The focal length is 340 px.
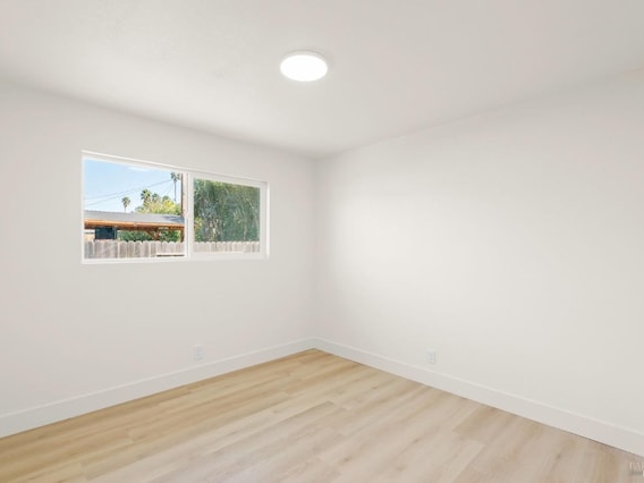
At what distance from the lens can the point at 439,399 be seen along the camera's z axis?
3.10 metres

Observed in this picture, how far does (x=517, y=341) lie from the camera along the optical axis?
2.87 m

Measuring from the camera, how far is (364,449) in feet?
7.59

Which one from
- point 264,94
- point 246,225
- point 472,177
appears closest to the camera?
point 264,94

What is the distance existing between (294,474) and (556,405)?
2029mm

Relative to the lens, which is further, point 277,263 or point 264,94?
point 277,263

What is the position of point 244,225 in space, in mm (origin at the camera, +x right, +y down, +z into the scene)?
(-908, -190, 3957)

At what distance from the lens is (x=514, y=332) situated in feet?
9.48

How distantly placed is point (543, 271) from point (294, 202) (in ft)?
8.88

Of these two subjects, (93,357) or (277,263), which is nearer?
(93,357)

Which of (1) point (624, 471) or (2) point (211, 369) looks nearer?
(1) point (624, 471)

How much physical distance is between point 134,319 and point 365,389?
86.9 inches

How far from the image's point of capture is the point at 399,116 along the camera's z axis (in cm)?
311

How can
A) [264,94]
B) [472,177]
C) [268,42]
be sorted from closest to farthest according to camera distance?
[268,42], [264,94], [472,177]

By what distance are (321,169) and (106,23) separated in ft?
9.86

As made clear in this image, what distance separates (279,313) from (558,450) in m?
2.80

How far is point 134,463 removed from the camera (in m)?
2.08

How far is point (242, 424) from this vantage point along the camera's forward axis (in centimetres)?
257

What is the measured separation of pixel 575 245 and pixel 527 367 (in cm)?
102

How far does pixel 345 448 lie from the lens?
232 centimetres

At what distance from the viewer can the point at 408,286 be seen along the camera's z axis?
11.8 feet

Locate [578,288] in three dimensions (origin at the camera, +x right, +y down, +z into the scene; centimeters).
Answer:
(186, 34, 259)

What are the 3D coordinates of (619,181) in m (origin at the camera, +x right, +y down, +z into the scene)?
(2.01, -0.40, 2.44)
